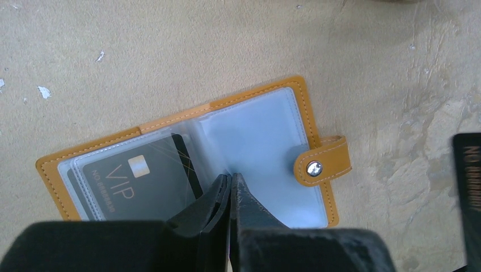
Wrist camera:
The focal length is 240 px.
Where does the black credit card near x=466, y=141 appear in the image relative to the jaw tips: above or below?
The black credit card near x=466, y=141 appears above the jaw tips in the image.
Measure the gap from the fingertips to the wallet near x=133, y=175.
My estimate: 5.8 centimeters.
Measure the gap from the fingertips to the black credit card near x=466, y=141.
My estimate: 17.0 centimeters.
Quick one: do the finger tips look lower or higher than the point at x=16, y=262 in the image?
The finger tips are higher in the image.
